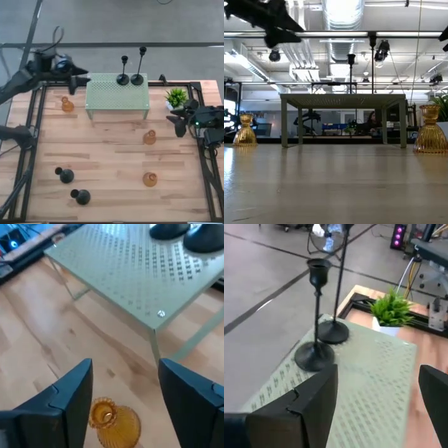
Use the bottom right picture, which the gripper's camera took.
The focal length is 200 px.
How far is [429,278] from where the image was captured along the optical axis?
111.78 inches

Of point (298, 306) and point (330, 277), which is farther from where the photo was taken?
point (330, 277)

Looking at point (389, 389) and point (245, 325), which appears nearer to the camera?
point (389, 389)

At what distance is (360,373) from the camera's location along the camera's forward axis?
345mm

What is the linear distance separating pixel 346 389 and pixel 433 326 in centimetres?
48.8

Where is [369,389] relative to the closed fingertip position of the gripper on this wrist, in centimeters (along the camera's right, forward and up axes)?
(3.2, 21.5, -6.6)

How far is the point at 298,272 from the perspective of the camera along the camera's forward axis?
9.065 feet

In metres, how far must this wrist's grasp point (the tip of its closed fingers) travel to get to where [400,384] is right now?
0.251

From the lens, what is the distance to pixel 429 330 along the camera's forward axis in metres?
0.672

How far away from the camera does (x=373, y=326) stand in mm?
628

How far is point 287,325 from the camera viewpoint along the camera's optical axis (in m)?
1.944

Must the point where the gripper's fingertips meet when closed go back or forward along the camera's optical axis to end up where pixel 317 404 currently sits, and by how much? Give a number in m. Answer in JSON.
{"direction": "back", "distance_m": 0.035}

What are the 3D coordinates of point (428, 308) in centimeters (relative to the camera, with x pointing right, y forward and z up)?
(37.4, 77.5, 11.2)

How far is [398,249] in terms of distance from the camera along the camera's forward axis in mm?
3958

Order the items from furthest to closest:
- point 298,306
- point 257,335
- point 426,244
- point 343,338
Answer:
1. point 298,306
2. point 257,335
3. point 426,244
4. point 343,338

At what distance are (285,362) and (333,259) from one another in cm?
316.8

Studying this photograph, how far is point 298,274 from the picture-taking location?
271.7 cm

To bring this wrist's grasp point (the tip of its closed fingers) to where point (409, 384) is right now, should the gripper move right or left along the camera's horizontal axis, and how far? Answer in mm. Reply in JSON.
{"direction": "right", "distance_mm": 104}

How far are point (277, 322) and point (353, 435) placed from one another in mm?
1806

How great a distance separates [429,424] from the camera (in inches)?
16.75

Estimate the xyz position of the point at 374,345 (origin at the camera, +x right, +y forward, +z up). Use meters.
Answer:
(0.079, 0.401, -0.019)

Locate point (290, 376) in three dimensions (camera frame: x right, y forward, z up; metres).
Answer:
(-0.071, 0.330, -0.065)

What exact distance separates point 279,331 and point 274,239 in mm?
2382

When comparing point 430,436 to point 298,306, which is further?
point 298,306

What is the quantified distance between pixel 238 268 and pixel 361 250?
2135 mm

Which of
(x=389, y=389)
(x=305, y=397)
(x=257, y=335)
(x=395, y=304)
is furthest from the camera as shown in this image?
(x=257, y=335)

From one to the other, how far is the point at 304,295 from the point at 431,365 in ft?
6.495
